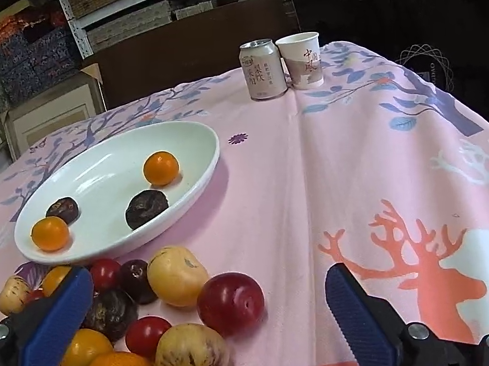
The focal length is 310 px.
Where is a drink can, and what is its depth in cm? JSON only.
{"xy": [261, 69], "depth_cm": 45.1}
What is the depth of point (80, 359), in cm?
15.3
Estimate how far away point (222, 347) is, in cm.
14.3
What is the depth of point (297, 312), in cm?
16.8
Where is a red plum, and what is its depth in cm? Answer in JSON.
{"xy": [231, 305], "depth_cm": 15.7}
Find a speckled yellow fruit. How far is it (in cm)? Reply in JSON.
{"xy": [191, 360], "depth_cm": 13.3}
